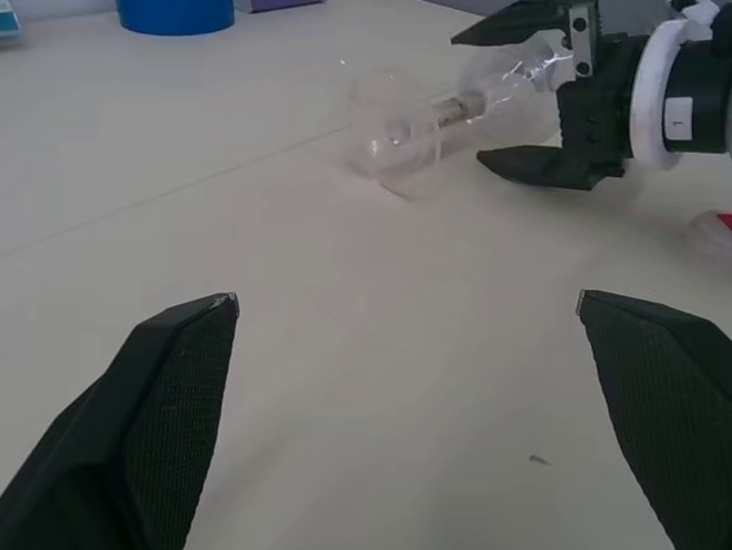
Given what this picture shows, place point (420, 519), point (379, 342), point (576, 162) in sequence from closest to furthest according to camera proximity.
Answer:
point (420, 519) < point (379, 342) < point (576, 162)

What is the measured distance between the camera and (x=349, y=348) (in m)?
0.198

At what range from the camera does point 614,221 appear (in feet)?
0.911

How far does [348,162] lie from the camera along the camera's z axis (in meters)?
0.311

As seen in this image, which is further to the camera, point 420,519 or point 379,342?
point 379,342

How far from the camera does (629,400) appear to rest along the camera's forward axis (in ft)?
0.276

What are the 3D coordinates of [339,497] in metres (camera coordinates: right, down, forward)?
(-0.008, 0.066, 0.152)

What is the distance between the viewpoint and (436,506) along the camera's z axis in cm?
15.2

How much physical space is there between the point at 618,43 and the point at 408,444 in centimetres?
20.8

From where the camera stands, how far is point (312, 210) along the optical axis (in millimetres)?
271

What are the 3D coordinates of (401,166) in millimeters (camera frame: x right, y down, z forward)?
(21, -65, 303)

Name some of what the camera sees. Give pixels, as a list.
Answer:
- glass (453,113)

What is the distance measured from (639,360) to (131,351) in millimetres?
78

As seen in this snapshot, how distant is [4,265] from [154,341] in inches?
7.70

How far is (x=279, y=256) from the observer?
23.9cm

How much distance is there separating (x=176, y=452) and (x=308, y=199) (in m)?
0.217

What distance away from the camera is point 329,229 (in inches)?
10.16
